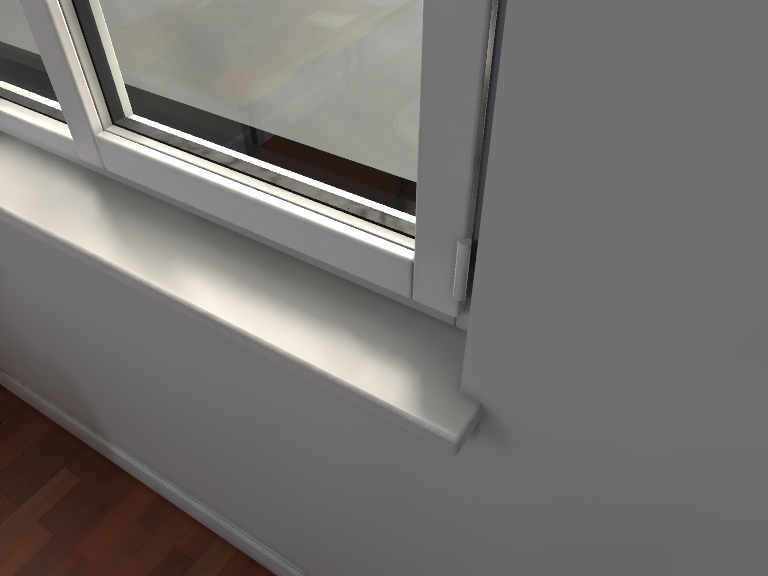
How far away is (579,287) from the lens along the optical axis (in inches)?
20.81

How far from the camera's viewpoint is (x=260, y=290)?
831 mm

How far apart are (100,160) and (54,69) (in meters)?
0.140

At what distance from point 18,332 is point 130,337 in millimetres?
583

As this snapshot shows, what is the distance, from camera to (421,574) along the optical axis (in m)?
1.075

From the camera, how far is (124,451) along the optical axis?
166.8 centimetres

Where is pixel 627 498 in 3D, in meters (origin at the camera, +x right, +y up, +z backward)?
(0.253, -0.219, -0.658)

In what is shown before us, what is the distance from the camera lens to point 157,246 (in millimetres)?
899

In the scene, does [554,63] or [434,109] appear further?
[434,109]

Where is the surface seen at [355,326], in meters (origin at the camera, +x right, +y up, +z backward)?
(-0.035, -0.048, -0.782)

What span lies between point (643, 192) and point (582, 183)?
0.143 feet

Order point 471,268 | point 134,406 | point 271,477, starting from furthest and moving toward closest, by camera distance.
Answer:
point 134,406, point 271,477, point 471,268

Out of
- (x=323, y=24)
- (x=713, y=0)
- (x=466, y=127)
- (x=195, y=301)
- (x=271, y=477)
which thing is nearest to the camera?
(x=713, y=0)

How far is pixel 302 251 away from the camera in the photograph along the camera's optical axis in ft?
2.689

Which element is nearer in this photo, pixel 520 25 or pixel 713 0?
pixel 713 0

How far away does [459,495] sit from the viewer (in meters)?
0.845

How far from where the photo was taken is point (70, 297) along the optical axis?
1.206 m

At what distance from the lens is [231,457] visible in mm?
1246

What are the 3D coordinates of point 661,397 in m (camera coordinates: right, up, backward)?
(0.242, -0.095, -0.551)

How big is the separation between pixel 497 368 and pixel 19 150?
3.042 ft

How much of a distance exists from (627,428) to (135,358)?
935mm

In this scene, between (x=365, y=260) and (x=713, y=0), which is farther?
(x=365, y=260)

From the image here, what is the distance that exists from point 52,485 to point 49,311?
64.7cm
